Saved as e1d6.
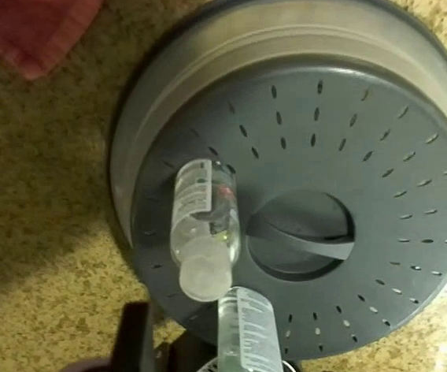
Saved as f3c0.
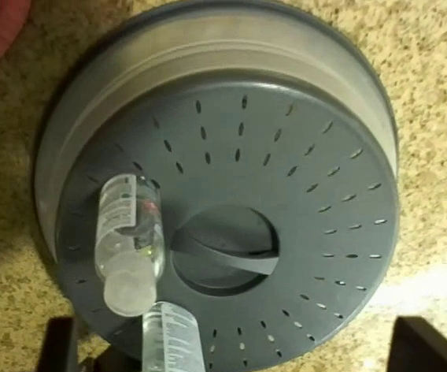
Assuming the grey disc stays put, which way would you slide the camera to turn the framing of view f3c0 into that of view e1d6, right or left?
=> Left.
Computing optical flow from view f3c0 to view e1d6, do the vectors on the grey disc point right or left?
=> Right.
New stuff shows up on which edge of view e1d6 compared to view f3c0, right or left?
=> Left.
